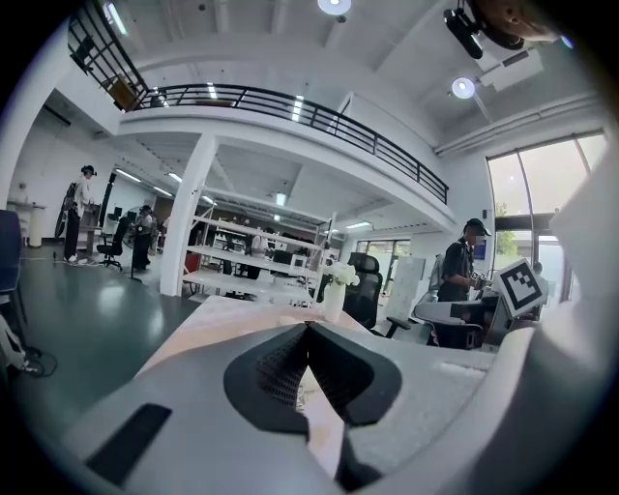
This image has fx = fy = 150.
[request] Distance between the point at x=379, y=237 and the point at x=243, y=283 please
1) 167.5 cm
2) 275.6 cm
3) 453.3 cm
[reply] 3
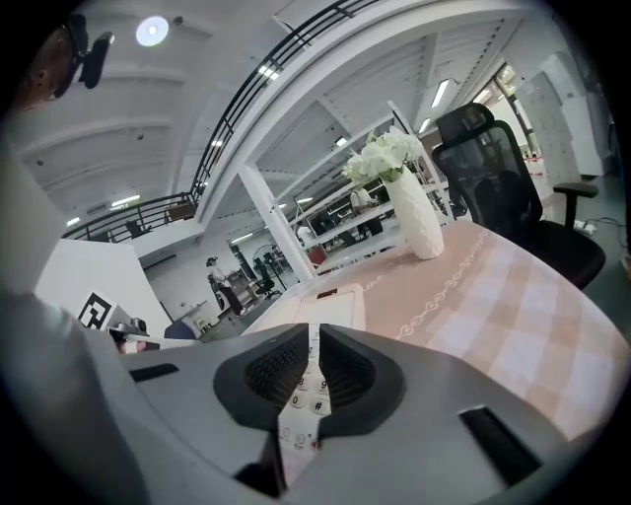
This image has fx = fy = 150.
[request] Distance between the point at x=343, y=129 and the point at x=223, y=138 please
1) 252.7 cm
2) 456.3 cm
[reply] 1
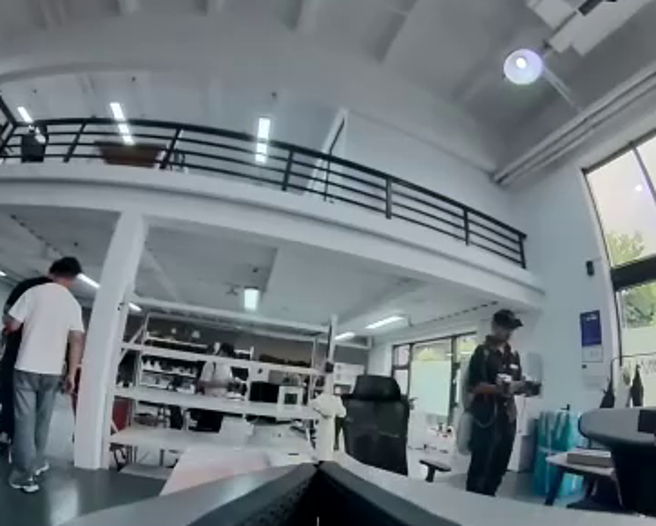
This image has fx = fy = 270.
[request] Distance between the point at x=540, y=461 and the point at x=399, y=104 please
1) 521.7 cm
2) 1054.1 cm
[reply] 1
